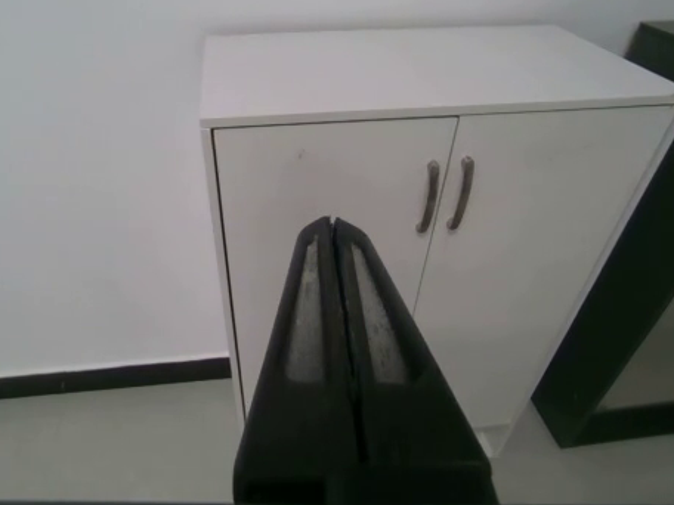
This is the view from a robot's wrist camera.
Measured from the camera, the surface at [155, 436] is 94.6 cm away.
Measured from the camera, the surface at [175, 201] is 75.5 cm away.
Measured from the camera, the surface at [655, 335] is 78.1 cm away.
Measured from the camera, the surface at [127, 245] is 79.0 cm away.
Measured from the camera, the surface at [370, 126] is 45.2 cm away.
Measured from the camera, the surface at [179, 226] is 78.8 cm away.
